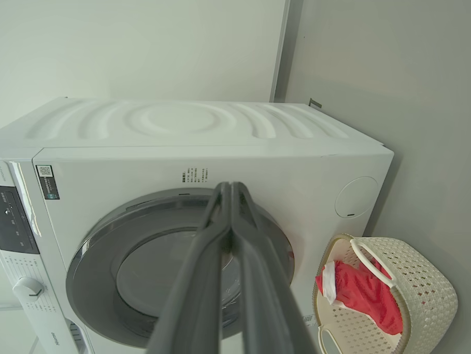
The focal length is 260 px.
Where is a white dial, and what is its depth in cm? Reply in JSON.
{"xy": [29, 289], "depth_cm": 50.2}
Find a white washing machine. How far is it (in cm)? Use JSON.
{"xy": [96, 174], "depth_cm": 42.3}
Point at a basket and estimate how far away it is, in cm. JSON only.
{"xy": [423, 292], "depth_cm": 39.6}
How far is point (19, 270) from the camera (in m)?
0.498
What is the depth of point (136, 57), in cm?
89.2
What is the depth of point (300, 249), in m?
0.566
